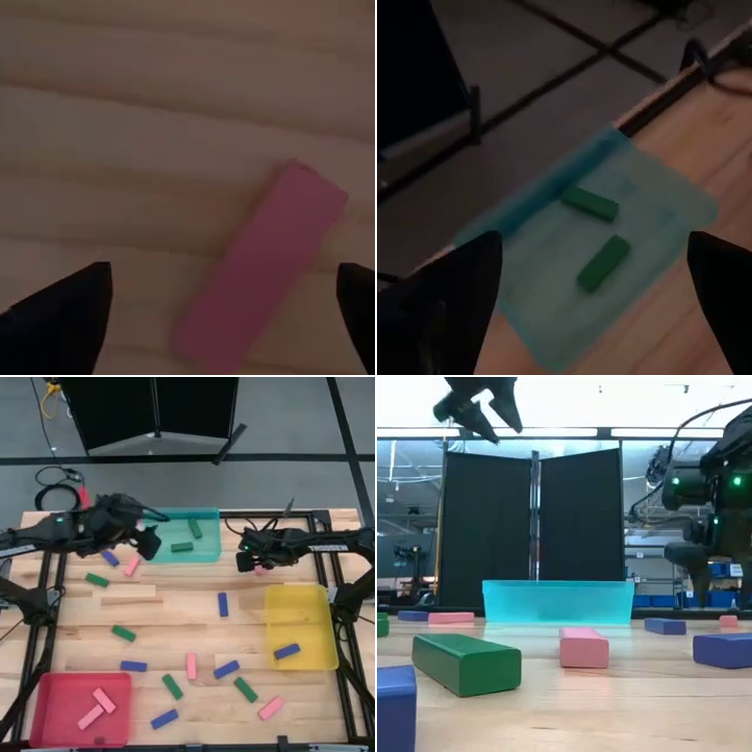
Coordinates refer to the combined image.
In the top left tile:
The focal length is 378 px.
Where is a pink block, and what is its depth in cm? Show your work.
Pixel: (264, 282)
Opposite edges: (195, 364), (321, 177)
Size in pixels = √((321 - 195)² + (364 - 177)²) = 225 px
Physical size ≈ 8.3 cm
Depth = focal length · physical size / size in pixels = 378 · 8.3 / 225 = 13.9 cm
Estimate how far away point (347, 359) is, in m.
0.14
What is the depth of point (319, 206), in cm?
13.6
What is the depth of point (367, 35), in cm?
14.1
